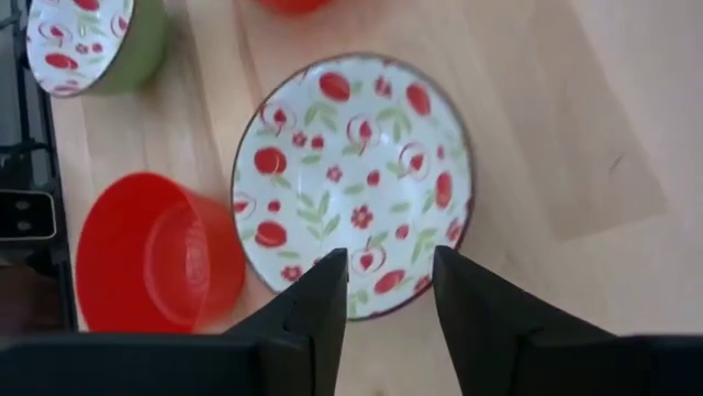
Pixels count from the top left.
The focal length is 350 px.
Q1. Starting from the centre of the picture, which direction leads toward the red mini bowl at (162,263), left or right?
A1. left

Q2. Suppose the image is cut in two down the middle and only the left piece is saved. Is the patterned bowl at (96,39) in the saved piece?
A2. yes

